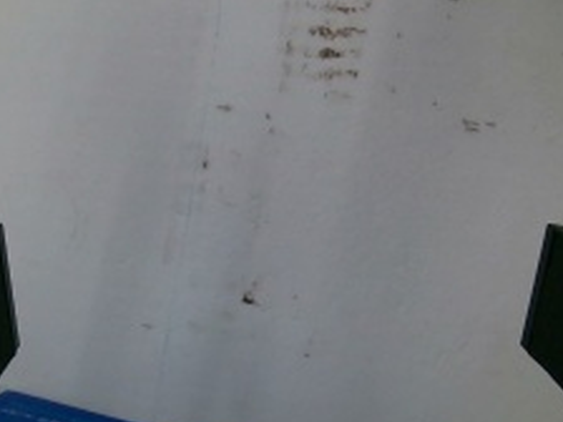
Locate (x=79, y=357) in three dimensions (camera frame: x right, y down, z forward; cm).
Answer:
(-11.5, 8.3, 29.5)

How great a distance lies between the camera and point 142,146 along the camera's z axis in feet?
0.96

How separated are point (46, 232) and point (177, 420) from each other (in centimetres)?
12.9

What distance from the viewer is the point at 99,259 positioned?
0.967ft

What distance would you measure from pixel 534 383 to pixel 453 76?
0.16 meters

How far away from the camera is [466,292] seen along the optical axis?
11.47 inches

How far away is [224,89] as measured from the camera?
29.3cm

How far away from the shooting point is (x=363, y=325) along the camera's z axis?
293mm

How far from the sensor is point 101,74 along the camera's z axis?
294 mm

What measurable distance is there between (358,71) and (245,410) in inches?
7.51

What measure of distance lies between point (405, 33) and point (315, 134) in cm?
6.8

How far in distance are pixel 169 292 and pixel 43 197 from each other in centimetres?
8.9

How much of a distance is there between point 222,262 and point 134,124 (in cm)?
9.0

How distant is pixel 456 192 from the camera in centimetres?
29.1

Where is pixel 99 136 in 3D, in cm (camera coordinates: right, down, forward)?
(-10.1, -4.1, 29.5)

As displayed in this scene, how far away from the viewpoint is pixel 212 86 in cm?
29.3

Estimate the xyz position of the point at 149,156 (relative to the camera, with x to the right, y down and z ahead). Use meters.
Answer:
(-0.073, -0.029, 0.294)

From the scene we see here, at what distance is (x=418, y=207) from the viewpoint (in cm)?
29.1
